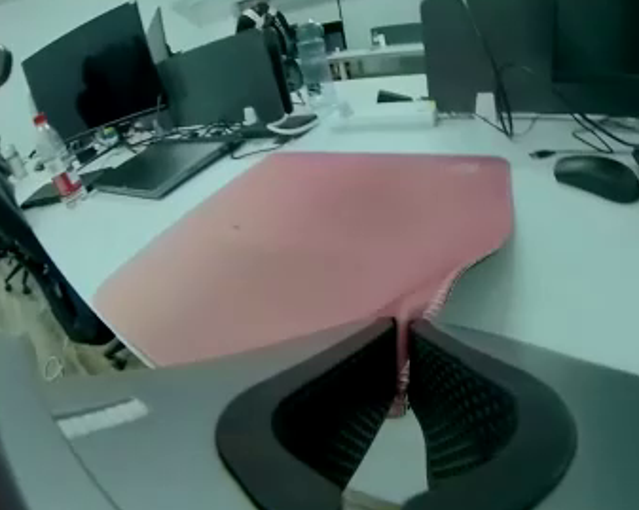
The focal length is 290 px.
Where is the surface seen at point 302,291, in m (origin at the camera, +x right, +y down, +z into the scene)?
(-0.015, 0.032, 0.266)

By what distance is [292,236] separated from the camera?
0.33 meters

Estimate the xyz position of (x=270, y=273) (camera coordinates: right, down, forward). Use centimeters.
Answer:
(-4.8, 1.9, 29.5)

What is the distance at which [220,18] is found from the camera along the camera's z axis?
358.9 centimetres

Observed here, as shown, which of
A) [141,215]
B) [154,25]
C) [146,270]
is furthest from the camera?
[154,25]

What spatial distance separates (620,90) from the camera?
26.0 centimetres

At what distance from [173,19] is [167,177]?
4812 millimetres

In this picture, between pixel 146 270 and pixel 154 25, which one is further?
pixel 154 25

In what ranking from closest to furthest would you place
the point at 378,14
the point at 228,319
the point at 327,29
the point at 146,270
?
1. the point at 228,319
2. the point at 146,270
3. the point at 378,14
4. the point at 327,29

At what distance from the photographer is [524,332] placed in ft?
0.56

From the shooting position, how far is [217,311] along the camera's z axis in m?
0.28

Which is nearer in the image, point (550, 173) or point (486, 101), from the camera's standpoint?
point (550, 173)

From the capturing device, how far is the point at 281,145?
59.0cm

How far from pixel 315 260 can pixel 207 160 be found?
420mm

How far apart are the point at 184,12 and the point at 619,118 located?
5.49 meters

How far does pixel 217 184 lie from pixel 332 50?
360.8 cm

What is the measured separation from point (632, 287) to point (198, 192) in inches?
23.49

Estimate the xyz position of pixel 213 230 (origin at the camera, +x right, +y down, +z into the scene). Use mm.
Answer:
(-139, -28, 385)

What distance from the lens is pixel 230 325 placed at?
262 millimetres

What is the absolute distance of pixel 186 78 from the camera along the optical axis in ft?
2.57

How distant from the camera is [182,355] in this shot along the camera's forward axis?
25.1 centimetres

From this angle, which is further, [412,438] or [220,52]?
[220,52]

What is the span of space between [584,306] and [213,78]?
934 millimetres
